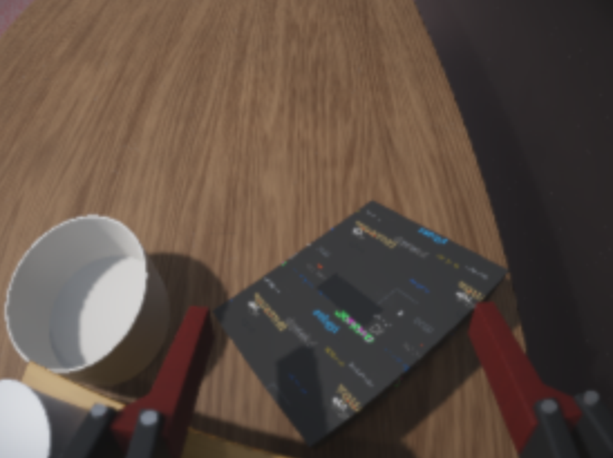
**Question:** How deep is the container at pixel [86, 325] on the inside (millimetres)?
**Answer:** 37 millimetres

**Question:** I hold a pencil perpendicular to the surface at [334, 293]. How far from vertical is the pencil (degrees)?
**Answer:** 24°

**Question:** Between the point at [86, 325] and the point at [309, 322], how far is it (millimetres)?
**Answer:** 127 millimetres

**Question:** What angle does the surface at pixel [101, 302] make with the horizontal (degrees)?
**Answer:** 0°

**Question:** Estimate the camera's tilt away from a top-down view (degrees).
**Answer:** 33°

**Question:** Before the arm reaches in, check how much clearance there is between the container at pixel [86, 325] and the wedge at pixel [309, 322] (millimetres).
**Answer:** 23 millimetres

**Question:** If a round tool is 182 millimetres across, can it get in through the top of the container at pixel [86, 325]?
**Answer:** no

